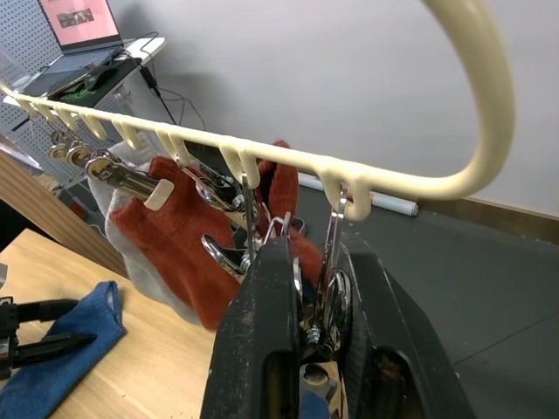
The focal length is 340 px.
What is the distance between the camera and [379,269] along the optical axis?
0.246ft

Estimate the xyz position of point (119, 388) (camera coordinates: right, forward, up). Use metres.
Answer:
(-0.164, 0.345, -0.184)

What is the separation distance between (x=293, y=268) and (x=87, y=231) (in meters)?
0.56

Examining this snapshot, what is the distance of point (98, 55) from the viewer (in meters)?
1.17

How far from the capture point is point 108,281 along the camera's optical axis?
0.42 m

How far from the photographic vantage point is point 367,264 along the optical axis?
76mm

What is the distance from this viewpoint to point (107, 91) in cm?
96.6

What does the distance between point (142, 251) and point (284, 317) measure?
0.19 metres

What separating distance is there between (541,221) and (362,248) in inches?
47.14

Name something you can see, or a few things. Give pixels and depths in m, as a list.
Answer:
- metal clip (332, 292): 0.080 m

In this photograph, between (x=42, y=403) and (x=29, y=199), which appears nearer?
(x=42, y=403)

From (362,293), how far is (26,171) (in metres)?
0.54

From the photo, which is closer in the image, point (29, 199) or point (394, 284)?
point (394, 284)

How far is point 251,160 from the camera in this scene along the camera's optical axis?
102mm

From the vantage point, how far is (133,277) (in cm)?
29.9

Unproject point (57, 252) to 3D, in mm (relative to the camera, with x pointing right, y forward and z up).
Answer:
(-327, 496, -65)

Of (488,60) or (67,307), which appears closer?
(488,60)

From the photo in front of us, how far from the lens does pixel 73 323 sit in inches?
15.51
